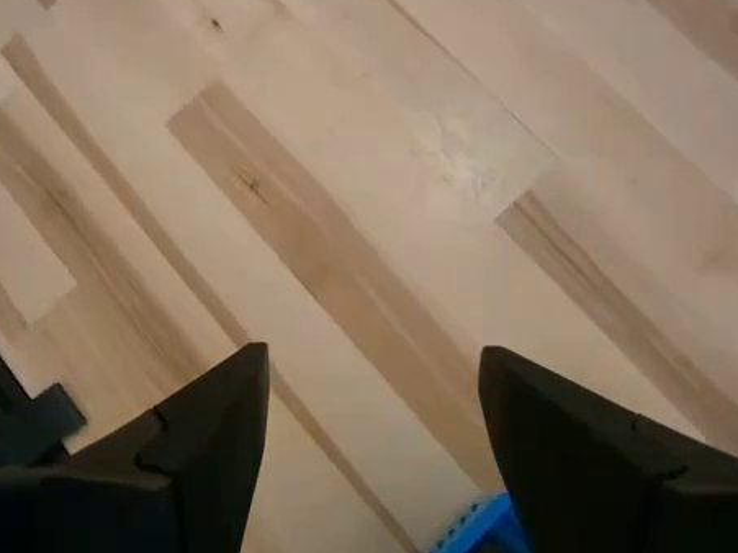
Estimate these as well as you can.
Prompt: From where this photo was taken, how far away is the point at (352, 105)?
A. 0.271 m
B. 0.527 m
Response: A

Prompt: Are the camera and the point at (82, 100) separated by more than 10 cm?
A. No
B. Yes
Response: B

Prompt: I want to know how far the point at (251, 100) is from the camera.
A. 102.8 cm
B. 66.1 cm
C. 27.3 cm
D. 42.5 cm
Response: C

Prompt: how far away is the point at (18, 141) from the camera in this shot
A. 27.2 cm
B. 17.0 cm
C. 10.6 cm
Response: A

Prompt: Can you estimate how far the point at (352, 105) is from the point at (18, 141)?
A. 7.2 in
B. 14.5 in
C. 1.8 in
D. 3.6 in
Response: A

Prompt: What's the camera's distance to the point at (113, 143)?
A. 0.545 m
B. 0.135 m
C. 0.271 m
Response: C

